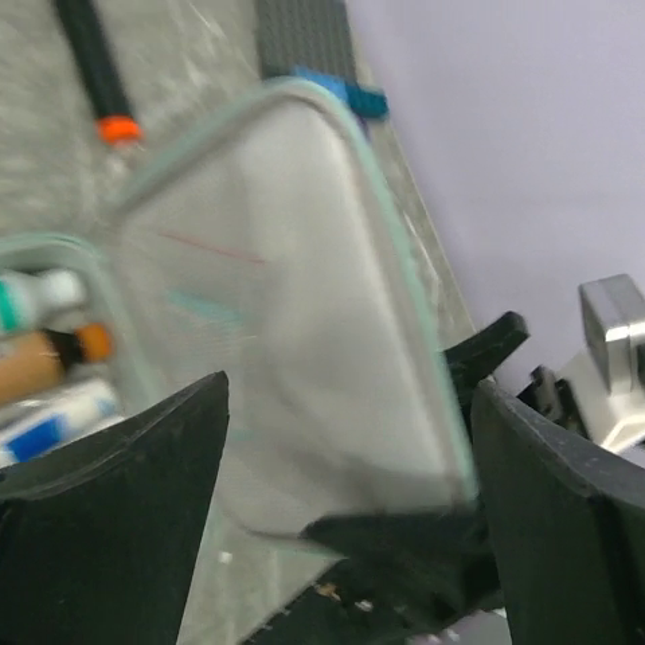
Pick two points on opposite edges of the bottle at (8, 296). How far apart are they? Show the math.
True size: about 4.2 cm
Edge pixels: (2, 273), (17, 331)
Apparent size = sqrt((17 - 2)^2 + (331 - 273)^2) = 60 px
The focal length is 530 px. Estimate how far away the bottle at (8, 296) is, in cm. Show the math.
Depth = focal length * true size / apparent size = 530 * 4.2 / 60 = 37.1 cm
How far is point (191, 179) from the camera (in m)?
0.294
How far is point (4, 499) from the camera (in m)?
0.063
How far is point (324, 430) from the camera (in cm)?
28.3
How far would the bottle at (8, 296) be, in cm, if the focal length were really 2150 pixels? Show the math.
Depth = focal length * true size / apparent size = 2150 * 4.2 / 60 = 150.5 cm
